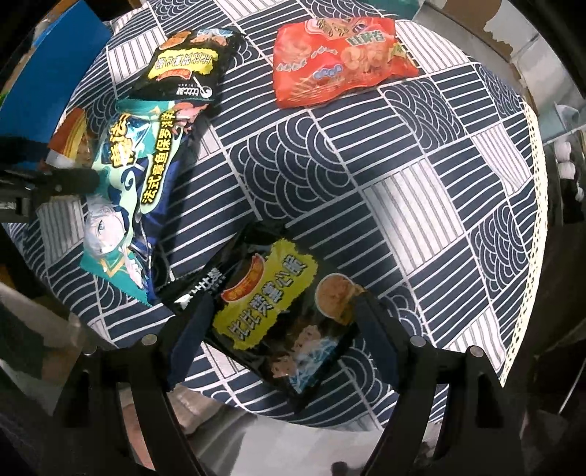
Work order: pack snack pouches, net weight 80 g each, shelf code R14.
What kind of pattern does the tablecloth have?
Patchwork of stripes and scallop-like arcs in navy and white
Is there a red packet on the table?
Yes, there is.
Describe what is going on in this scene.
Several colourful snack-style packets lie on a round table covered with a navy and white patterned cloth. A dark gripper reaches in from the bottom of the view around a black packet, and another dark mechanical part is visible at the left edge.
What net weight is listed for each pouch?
80 g
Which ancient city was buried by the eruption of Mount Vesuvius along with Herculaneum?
Pompeii
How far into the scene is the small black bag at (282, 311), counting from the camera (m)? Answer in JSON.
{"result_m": 0.114}
